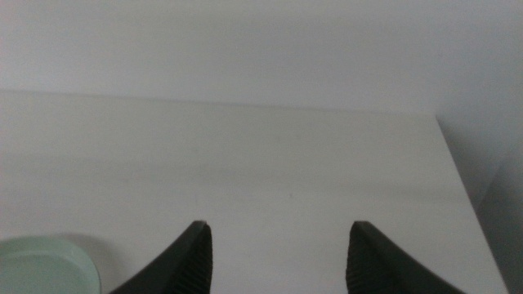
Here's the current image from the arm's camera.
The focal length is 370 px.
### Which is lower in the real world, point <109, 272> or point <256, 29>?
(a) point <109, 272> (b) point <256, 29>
a

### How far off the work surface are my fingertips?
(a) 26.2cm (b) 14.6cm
a

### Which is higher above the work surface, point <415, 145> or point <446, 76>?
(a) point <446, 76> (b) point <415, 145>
a

